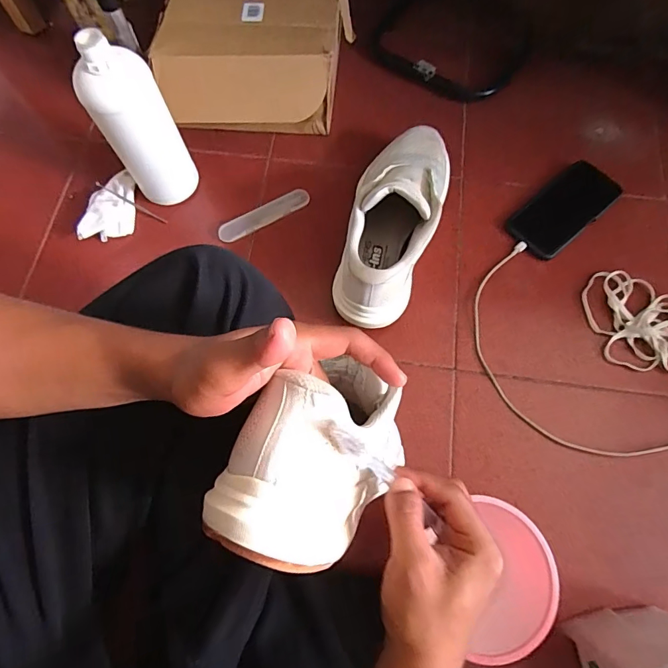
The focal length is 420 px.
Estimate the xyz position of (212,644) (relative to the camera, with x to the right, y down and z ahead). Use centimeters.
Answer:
(-10.0, 25.5, 35.5)

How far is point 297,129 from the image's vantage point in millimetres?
661

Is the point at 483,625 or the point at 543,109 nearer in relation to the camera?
the point at 483,625

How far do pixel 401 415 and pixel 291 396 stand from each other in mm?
315

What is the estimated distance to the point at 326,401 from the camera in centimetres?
24.7

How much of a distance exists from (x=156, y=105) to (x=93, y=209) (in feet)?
0.601

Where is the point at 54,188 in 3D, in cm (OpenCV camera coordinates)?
(-42.3, -22.1, 63.6)

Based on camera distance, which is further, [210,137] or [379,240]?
[210,137]

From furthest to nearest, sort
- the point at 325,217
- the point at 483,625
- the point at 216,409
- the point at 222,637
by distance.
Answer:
the point at 325,217 → the point at 483,625 → the point at 222,637 → the point at 216,409

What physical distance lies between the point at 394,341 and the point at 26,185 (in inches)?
23.78

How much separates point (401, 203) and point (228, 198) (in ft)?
0.830

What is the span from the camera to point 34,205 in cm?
62.2

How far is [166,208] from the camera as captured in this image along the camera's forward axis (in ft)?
2.054

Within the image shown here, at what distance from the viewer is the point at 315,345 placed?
0.824 ft

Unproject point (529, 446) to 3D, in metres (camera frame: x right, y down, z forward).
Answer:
(0.236, 0.136, 0.518)

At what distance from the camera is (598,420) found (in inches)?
20.70

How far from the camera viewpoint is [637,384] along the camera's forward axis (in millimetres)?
541

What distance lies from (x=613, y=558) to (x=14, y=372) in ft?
1.978

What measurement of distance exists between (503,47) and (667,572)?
768 mm

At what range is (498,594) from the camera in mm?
411

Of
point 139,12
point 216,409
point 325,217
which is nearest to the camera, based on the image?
point 216,409

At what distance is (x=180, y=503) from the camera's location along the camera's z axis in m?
0.347
